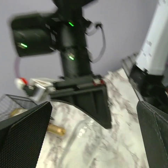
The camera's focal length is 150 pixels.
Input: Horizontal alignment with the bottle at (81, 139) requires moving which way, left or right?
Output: left
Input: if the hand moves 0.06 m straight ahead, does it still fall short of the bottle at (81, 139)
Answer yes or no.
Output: yes
